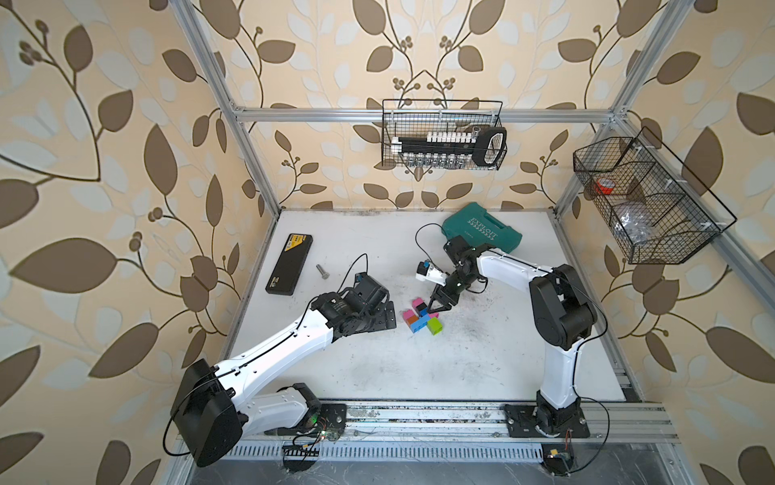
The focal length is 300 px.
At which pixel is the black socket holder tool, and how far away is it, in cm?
(486, 146), 85.3 cm
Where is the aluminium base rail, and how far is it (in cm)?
(365, 418), 76.9 cm
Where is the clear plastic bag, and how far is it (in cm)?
(632, 218), 73.1 cm
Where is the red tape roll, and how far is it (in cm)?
(605, 185), 81.6 cm
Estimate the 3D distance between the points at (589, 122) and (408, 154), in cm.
62.1
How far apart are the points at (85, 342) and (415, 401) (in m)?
0.700
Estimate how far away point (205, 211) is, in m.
0.836
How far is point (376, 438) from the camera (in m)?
0.733
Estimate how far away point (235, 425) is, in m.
0.417
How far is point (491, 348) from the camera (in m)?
0.874
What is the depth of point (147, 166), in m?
0.641
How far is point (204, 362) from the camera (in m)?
0.436
